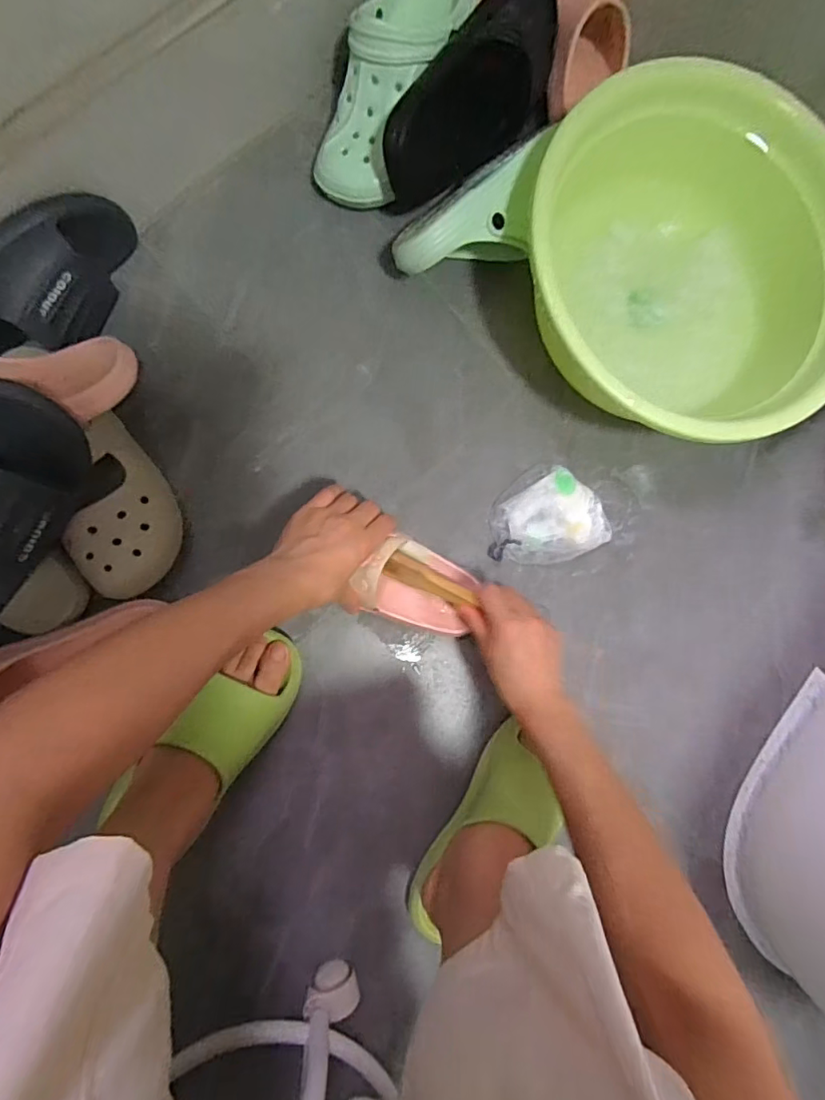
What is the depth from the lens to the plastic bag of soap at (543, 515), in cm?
60.7
